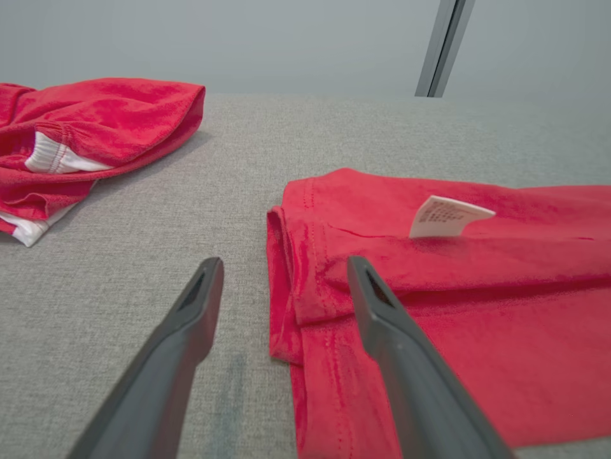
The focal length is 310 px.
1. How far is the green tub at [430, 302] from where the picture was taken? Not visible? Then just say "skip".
skip
2. Length of the straight line joining the red hem at [306, 299] and the point at [45, 428]? Not visible? Then just say "skip".
about 11.7 cm
3. What distance separates the point at [104, 174] from the camera?
about 20.0 cm
4. Which of the point at [358, 116] and the point at [127, 222] is at the front, depth-wise?
the point at [127, 222]
